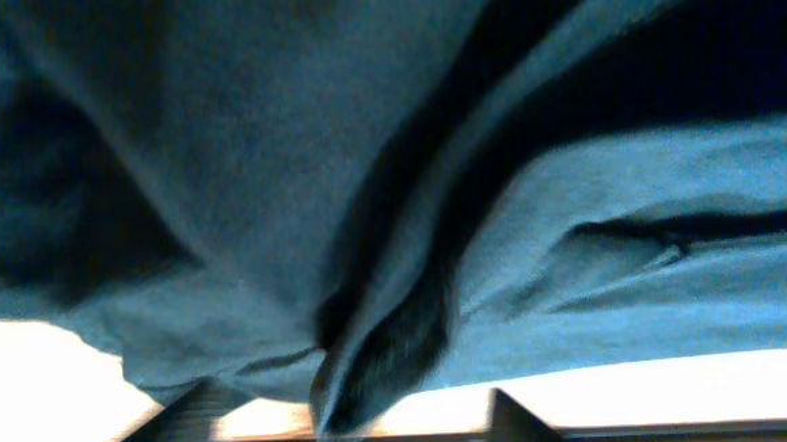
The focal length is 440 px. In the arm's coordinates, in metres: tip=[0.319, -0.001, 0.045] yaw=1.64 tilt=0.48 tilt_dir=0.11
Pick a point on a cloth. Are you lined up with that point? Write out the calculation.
Cloth: pixel (345, 204)
Spot straight below the gripper: (348, 275)
Offset right in the picture ≈ -0.001 m
Offset up in the picture ≈ 0.022 m
Picture right, in the arm's axes = (cos(yaw), sin(yaw)) = (cos(1.64), sin(1.64)) = (-0.069, 0.998)
Picture up, in the arm's axes = (-sin(yaw), cos(yaw)) = (-0.998, -0.069)
Move = offset right × picture right + offset up × picture up = -0.001 × (-0.069, 0.998) + 0.022 × (-0.998, -0.069) = (-0.022, -0.003) m
Target = tip + move = (0.319, -0.001) + (-0.022, -0.003) = (0.297, -0.004) m
Distance to move = √((-0.022)² + (-0.003)²) = 0.022 m
Lined up (within 0.02 m)? 0.022 ≥ 0.02, so no
